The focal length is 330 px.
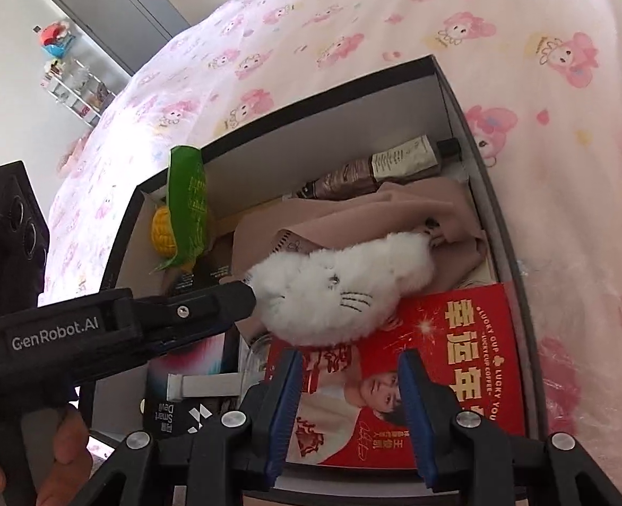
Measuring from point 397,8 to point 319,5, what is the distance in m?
0.25

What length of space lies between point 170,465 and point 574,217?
24.6 centimetres

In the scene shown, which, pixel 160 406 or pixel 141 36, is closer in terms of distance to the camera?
pixel 160 406

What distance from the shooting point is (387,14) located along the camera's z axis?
0.40m

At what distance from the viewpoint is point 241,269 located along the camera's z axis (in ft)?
0.81

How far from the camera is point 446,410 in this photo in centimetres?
7.6

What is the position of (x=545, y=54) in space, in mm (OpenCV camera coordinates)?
(227, -208, 222)

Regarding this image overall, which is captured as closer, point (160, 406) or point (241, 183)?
point (160, 406)

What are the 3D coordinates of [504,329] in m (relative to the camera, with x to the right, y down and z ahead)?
(0.090, 0.035, 0.132)

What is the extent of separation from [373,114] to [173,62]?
36.16 inches

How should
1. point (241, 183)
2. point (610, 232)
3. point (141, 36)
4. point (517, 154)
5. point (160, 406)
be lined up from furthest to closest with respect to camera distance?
1. point (141, 36)
2. point (241, 183)
3. point (160, 406)
4. point (517, 154)
5. point (610, 232)

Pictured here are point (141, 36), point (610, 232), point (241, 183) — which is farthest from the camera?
point (141, 36)

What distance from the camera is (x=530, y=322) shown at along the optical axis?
89mm

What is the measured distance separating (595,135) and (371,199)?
195 millimetres

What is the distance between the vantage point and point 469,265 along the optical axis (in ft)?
0.54

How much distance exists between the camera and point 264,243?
0.24 meters

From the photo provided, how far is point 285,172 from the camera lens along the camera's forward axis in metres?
0.28

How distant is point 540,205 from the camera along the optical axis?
0.18 metres

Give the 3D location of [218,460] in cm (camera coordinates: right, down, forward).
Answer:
(-2.2, 4.6, 6.1)

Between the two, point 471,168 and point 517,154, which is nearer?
point 471,168

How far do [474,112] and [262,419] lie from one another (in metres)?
0.28

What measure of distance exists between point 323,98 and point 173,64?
2.881ft

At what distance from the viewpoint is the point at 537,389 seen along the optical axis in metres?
0.08
